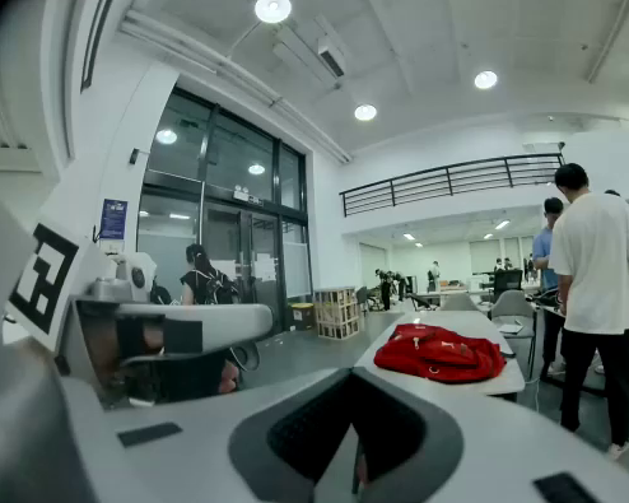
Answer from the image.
<question>What distance separates the point at x=302, y=332 from the camera?</question>
<answer>3.81 metres</answer>
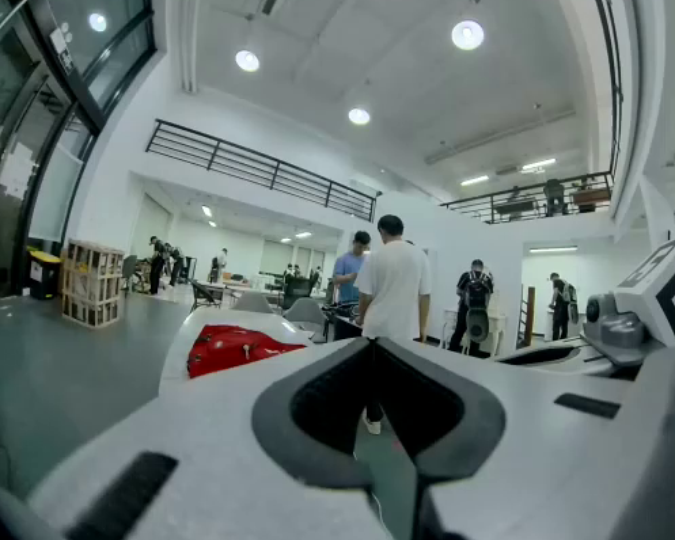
<question>What distance separates the point at x=200, y=185 from the camera?</question>
<answer>3.88 metres</answer>
